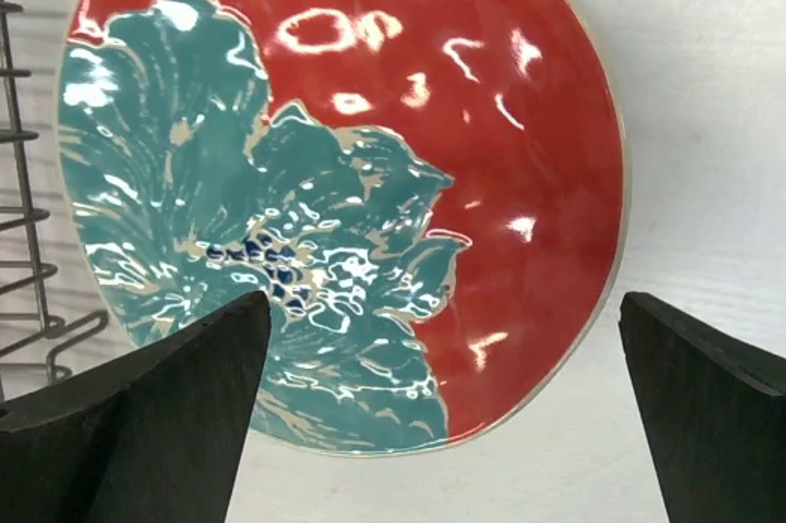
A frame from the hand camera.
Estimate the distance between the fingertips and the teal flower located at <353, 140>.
89 millimetres.
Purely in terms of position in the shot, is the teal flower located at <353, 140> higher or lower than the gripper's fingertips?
Higher.
